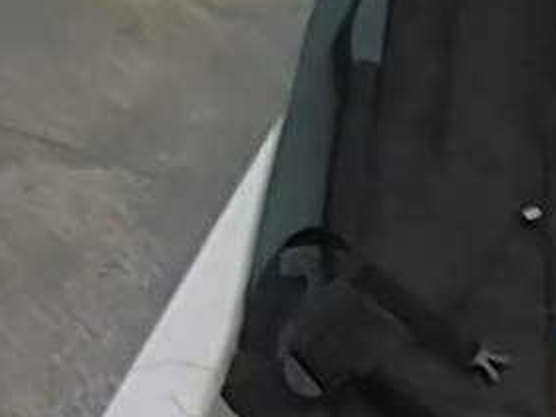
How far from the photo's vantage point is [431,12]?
2.594ft

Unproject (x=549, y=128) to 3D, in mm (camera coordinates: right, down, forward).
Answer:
(181, -54, 738)

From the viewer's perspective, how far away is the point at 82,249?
2060 mm

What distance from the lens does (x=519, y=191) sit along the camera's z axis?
0.705 metres

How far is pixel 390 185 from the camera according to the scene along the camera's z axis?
70.9 centimetres

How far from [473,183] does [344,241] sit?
0.326 ft

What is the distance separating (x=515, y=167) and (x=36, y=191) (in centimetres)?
147.4

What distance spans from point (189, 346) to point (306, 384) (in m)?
0.154

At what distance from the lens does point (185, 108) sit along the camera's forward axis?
2.311 m

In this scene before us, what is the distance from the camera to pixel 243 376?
63.7cm

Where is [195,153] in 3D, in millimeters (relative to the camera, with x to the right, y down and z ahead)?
(-163, -110, 2313)

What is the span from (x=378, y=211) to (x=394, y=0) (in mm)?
189

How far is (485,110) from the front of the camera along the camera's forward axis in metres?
0.741

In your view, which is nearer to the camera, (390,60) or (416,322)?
(416,322)

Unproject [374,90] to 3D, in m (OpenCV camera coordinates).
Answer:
(0.066, -0.080, 0.764)

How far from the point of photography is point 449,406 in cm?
61.1

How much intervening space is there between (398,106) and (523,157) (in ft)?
0.296

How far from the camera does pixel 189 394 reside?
0.698m

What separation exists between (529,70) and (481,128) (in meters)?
0.066
